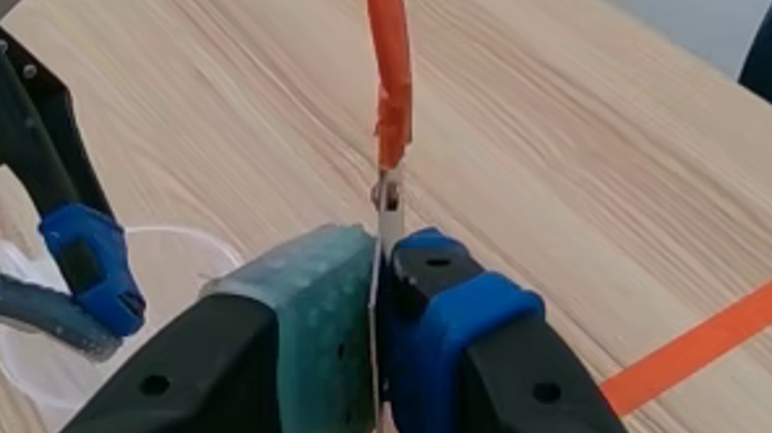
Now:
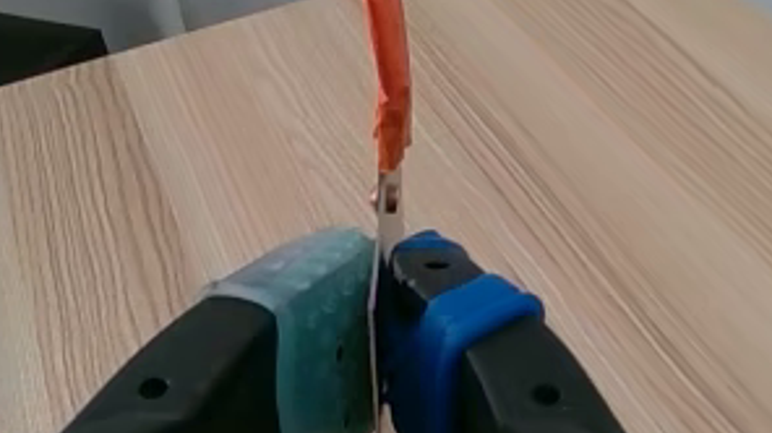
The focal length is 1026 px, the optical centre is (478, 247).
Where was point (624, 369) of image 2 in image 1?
[280, 124]
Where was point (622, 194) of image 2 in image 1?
[292, 17]
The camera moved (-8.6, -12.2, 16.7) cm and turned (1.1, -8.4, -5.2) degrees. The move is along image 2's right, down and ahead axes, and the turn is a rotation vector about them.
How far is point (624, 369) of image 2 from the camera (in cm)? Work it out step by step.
Match in image 1: (280, 124)
Lens distortion: small
Corrected for the turn = (280, 124) rotated by (-1.1, 8.4, 5.2) degrees = (444, 135)
Parallax in y = 135 - 369 = -234 px
Pixels from centre = 135 - 247 = -112 px
Depth = (focal length * move down - pixels from centre * move ahead) / parallax = (1026 * (-12.2) - (-112) * 16.7) / (-234) = (-12517.2 - (-1870.4)) / (-234) = -10646.8 / (-234) = 45.5 cm
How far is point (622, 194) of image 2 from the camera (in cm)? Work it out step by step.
Match in image 1: (292, 17)
Lens distortion: small
Corrected for the turn = (292, 17) rotated by (-1.1, 8.4, 5.2) degrees = (465, 32)
Parallax in y = 32 - 194 = -162 px
Pixels from centre = 32 - 247 = -215 px
Depth = (focal length * move down - pixels from centre * move ahead) / parallax = (1026 * (-12.2) - (-215) * 16.7) / (-162) = (-12517.2 - (-3590.5)) / (-162) = -8926.7 / (-162) = 55.1 cm
